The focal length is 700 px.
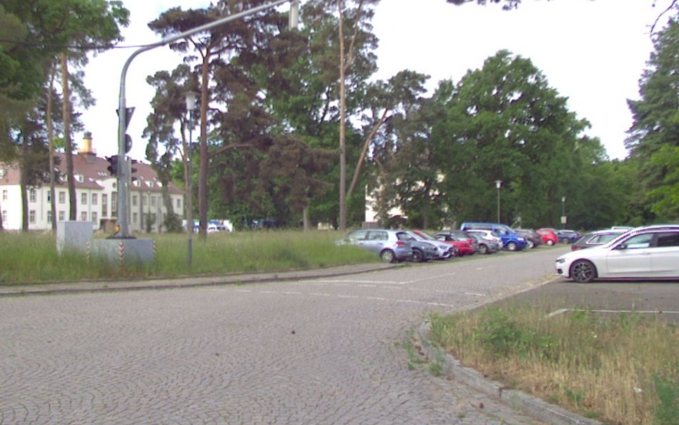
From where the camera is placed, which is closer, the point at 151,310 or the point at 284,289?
the point at 151,310

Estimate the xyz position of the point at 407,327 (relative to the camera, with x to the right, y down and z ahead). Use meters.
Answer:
(1.04, 1.78, 11.44)

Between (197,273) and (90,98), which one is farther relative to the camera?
(90,98)

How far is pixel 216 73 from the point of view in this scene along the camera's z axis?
112 feet

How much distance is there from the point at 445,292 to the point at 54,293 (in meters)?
9.75

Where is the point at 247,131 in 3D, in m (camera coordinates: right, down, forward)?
(-4.80, -4.06, 35.72)

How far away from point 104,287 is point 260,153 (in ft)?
67.8

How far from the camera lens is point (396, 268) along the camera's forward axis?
93.5 feet

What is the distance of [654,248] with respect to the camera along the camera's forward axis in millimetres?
20275

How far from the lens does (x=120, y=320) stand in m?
11.4

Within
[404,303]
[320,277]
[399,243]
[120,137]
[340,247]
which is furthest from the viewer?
[399,243]

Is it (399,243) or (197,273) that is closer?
(197,273)

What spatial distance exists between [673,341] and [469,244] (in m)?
34.3

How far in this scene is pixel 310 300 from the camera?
15070mm

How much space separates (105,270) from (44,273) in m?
1.61

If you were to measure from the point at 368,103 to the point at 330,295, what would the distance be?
65244 millimetres

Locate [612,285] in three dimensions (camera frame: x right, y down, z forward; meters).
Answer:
(7.56, 1.97, 20.90)

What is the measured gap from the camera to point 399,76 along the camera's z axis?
266ft

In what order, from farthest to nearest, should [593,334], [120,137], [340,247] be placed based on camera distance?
[340,247] > [120,137] > [593,334]

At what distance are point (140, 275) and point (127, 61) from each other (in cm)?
609

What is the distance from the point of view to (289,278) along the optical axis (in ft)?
70.7

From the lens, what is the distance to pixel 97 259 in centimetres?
1868

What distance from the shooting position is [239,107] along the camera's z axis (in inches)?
1272
